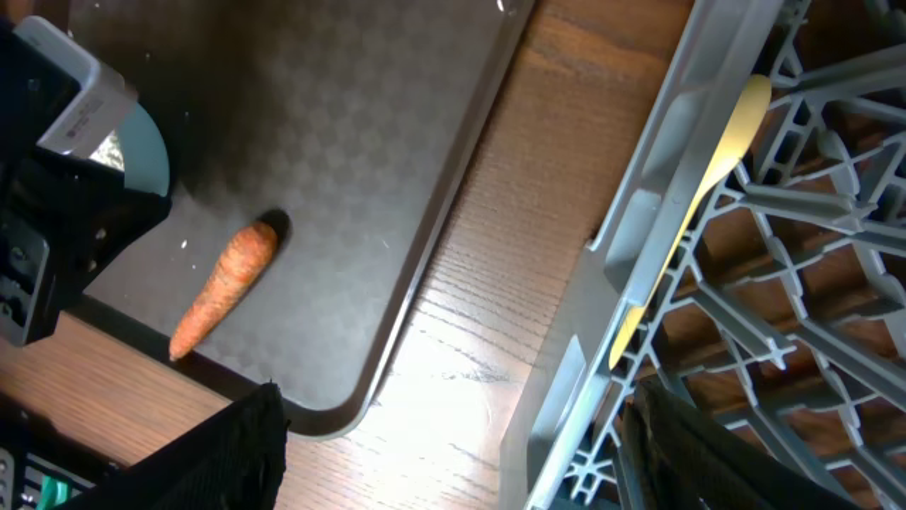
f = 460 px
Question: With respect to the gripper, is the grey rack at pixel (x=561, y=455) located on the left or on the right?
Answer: Easy: right.

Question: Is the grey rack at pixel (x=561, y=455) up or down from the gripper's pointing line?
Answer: Shift down.

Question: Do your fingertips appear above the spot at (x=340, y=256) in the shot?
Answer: No.

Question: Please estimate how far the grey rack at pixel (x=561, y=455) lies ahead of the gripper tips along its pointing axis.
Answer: 2.4 in from the fingertips.

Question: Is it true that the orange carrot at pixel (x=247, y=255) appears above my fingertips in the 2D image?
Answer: Yes.

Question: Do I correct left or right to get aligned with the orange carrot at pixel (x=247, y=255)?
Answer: Left, judging by the image.

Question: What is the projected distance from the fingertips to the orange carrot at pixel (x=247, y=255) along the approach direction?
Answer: Something like 7.0 in.

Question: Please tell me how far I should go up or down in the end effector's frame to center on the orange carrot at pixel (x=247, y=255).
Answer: Shift 1.8 in down.

